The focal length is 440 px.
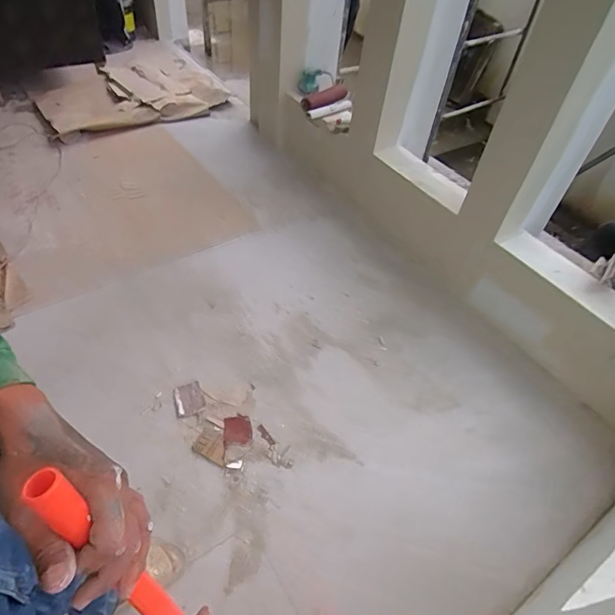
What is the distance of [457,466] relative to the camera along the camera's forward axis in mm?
1491

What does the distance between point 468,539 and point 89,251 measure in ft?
6.298

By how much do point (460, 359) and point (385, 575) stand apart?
85.0 cm

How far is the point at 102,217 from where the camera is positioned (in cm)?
224.2

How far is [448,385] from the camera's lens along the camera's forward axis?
5.523 ft

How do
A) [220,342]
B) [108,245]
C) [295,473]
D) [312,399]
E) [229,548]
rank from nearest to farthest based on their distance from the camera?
[229,548] < [295,473] < [312,399] < [220,342] < [108,245]

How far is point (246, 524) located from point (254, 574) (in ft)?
0.441

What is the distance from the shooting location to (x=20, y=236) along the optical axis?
6.783 ft

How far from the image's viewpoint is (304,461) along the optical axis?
1454 mm

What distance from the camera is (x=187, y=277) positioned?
2021 mm

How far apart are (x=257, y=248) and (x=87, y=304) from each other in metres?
0.806

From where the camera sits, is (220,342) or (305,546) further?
(220,342)

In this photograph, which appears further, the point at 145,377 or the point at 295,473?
the point at 145,377

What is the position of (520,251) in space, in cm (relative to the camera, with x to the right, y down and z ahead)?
(81.7, -21.4, 169.8)

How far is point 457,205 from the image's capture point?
6.077 ft

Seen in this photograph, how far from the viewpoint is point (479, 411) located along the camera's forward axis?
163.5 centimetres

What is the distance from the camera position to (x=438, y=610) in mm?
1201

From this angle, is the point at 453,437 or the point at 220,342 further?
the point at 220,342

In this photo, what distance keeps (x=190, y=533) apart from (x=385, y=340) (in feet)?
3.252

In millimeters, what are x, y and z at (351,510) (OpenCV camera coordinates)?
(134, 625, 1360)

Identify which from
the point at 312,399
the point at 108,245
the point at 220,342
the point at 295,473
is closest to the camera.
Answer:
the point at 295,473

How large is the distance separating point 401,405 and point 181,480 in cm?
79.9

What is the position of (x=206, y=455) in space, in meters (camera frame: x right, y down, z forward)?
(-0.329, 0.485, 1.446)
